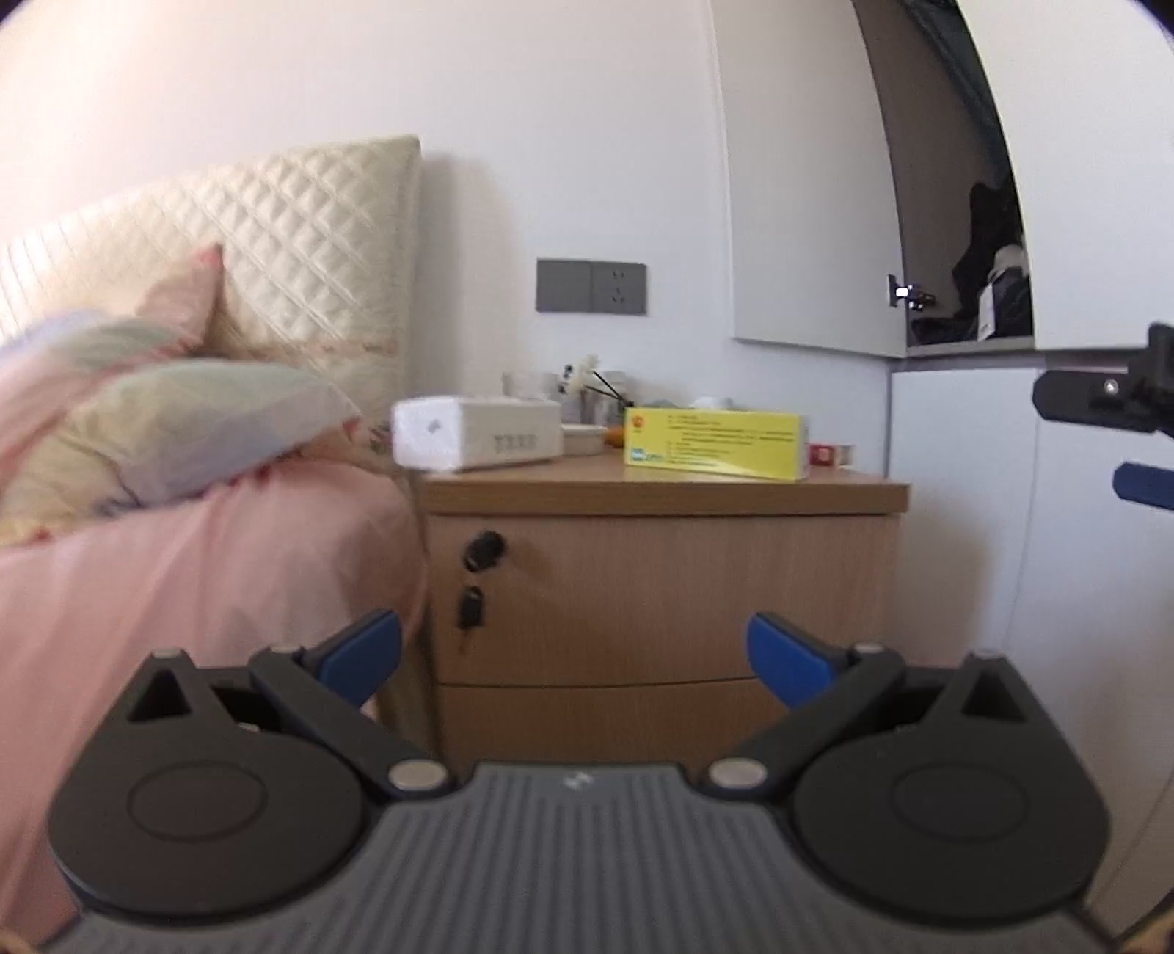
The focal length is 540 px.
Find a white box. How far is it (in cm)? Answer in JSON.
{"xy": [477, 432], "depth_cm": 43.2}
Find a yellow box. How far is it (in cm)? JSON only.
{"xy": [717, 442], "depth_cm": 44.6}
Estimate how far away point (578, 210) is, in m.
0.80
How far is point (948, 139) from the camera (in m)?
0.78
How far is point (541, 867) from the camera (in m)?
0.04
